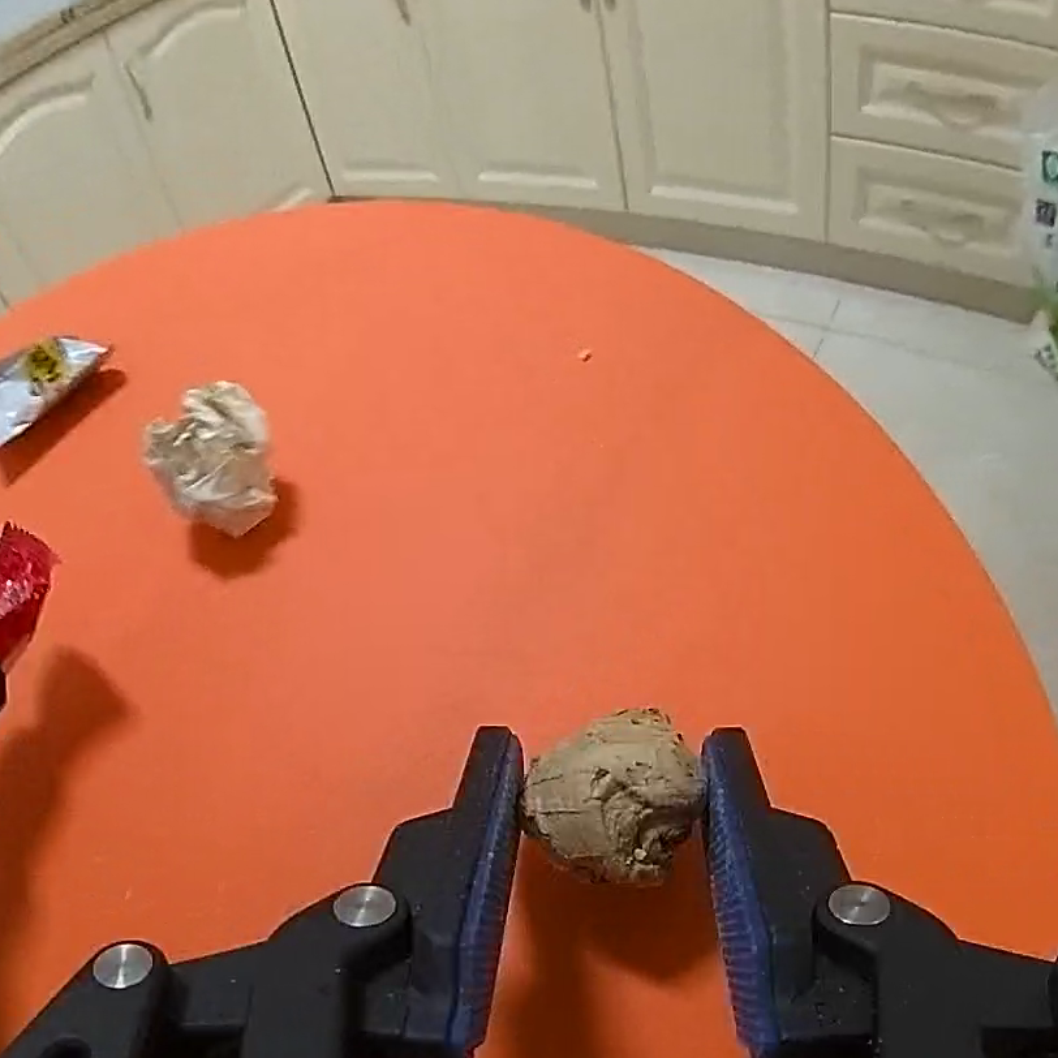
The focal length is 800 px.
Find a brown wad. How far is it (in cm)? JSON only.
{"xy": [607, 812], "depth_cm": 10.3}
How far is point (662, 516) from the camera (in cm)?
16.6
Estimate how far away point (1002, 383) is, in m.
1.179
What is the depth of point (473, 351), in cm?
21.1
